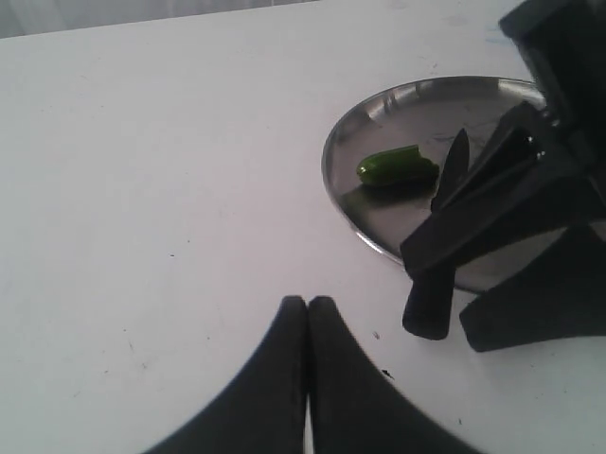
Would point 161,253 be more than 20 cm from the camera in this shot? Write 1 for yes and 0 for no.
1

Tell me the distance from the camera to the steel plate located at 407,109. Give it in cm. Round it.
The distance between the lens and the steel plate located at 407,109 is 43 cm.

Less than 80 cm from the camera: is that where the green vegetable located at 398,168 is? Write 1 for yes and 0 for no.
1

